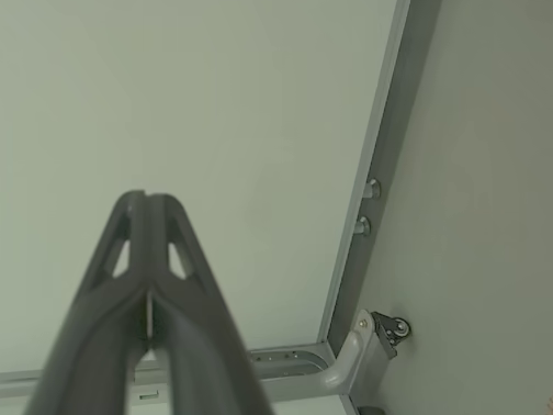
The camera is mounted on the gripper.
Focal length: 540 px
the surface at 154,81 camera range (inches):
30.0
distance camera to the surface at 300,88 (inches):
33.2
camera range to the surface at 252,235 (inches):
39.2
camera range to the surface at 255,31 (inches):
30.1
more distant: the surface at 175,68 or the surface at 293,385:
surface at 293,385
